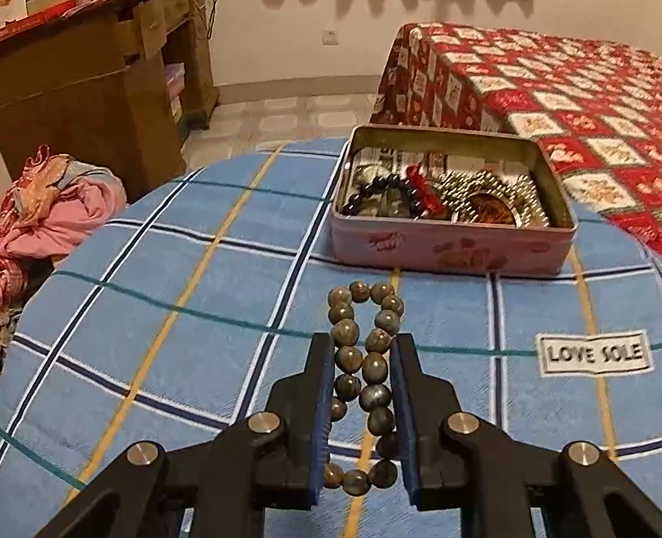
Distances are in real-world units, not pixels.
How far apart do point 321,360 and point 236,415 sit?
0.153m

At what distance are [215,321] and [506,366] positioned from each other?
209mm

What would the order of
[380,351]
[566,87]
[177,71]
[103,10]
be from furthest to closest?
[177,71] → [103,10] → [566,87] → [380,351]

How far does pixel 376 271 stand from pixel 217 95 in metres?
2.097

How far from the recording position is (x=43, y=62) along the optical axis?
816mm

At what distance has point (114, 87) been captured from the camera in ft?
3.027

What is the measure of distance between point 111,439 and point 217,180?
28.2 centimetres

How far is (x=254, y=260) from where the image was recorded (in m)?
0.330

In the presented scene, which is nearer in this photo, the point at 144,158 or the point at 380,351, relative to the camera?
the point at 380,351

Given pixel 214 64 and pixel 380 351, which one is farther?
pixel 214 64

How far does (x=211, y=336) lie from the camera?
0.276m

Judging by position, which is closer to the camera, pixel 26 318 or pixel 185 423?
pixel 185 423

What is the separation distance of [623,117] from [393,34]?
1.715 metres

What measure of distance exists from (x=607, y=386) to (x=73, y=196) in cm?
125.1

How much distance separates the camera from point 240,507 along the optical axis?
5.9cm

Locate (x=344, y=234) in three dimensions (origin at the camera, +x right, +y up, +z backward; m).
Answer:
(0.010, 0.027, -0.307)

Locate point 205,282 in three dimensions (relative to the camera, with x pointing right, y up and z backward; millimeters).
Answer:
(-101, -12, -312)

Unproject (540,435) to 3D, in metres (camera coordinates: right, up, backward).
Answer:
(0.127, -0.106, -0.209)

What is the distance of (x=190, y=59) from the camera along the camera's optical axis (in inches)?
62.82

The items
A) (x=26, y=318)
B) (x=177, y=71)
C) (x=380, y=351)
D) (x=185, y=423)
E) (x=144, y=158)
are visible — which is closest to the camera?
(x=380, y=351)

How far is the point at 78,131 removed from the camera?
99.4 centimetres

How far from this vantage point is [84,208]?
3.187ft

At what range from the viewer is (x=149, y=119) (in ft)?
3.665
